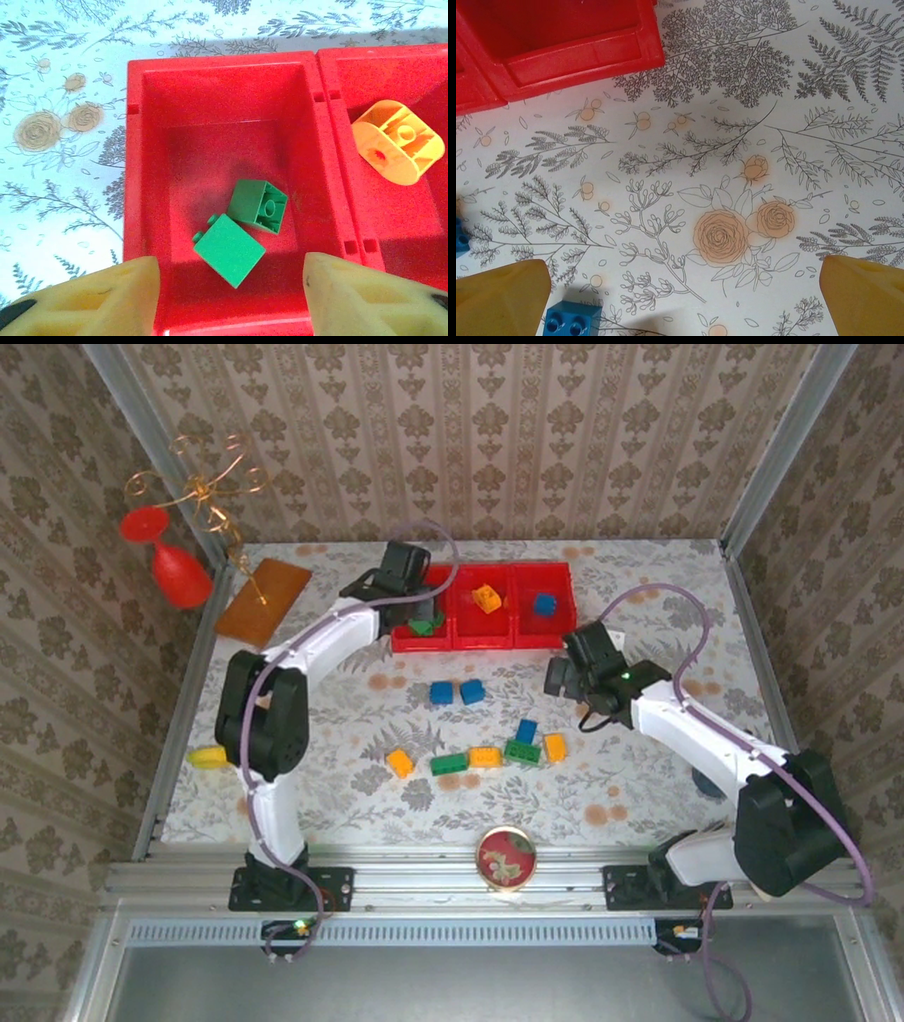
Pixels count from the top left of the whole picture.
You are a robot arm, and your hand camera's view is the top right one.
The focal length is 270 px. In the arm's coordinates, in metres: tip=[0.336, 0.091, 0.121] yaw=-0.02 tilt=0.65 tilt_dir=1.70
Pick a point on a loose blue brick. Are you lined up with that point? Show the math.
Loose blue brick: at (572, 321)
Going straight down, the gripper lands at: (700, 246)
Error right in the image ≈ -0.084 m
Error up in the image ≈ -0.046 m
Image right, in the arm's axes = (cos(yaw), sin(yaw)) = (cos(-0.02), sin(-0.02)) = (1.000, -0.020)
Image up, in the arm's axes = (-sin(yaw), cos(yaw)) = (0.020, 1.000)
Move = error right × image right + error up × image up = -0.084 × (1.000, -0.020) + (-0.046) × (0.020, 1.000) = (-0.085, -0.044) m
New position = tip + move = (0.336, 0.091) + (-0.085, -0.044) = (0.251, 0.047) m
Length of the move = √((-0.085)² + (-0.044)²) = 0.096 m
Lined up (within 0.02 m)? 0.096 ≥ 0.02, so no
